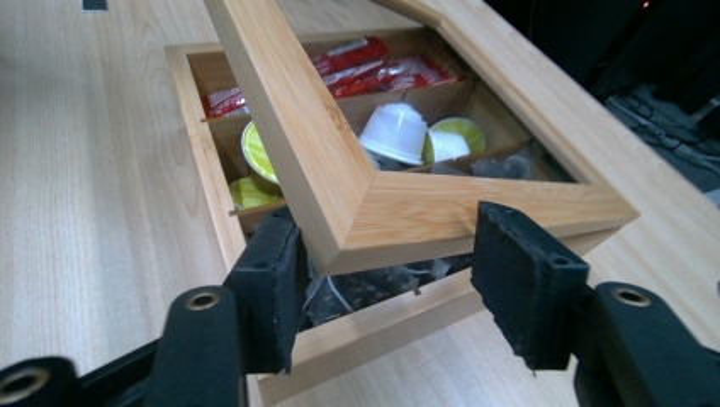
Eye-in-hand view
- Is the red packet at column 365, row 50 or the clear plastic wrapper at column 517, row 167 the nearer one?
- The clear plastic wrapper is closest.
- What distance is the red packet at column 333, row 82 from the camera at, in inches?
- I'd say 10.7 inches.
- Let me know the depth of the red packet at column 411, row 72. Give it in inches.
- Close to 12.3 inches.
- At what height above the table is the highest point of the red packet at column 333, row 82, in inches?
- Its top is 2.8 inches up.
